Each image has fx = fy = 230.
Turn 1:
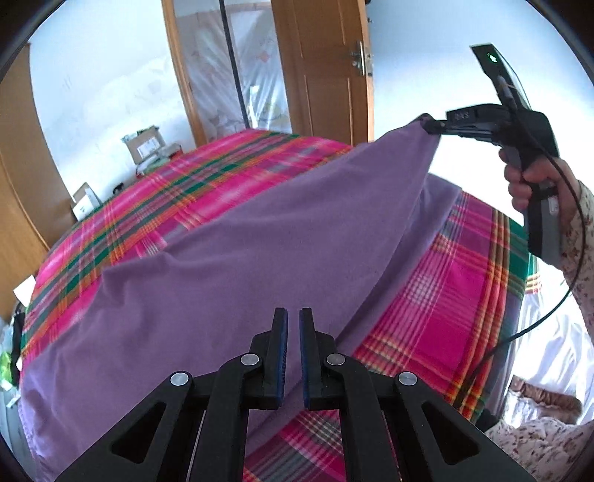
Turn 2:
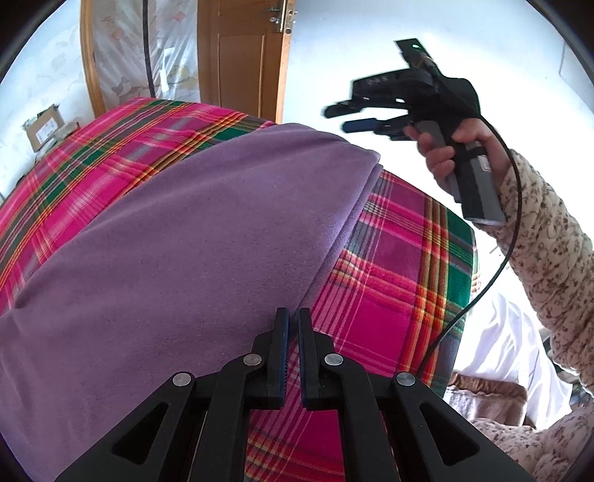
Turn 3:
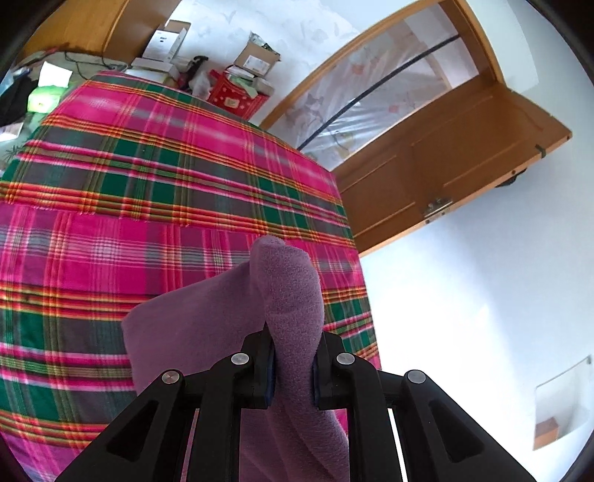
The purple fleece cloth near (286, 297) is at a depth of 3.8 in.
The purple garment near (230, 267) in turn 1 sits 7.8 in from the camera.
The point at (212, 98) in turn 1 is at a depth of 52.2 in.
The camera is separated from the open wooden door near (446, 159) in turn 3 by 40.7 in.
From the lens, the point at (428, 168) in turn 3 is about 44.4 in away.
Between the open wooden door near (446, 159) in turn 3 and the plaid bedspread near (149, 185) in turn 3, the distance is 54.8 in.
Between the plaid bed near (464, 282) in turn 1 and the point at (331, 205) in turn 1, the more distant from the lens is the point at (331, 205) in turn 1.
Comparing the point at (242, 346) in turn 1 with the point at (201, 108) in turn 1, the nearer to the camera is the point at (242, 346) in turn 1.
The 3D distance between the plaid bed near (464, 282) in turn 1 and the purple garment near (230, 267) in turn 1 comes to 8.5 in.
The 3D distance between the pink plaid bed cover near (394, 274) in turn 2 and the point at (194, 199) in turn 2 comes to 6.3 in.
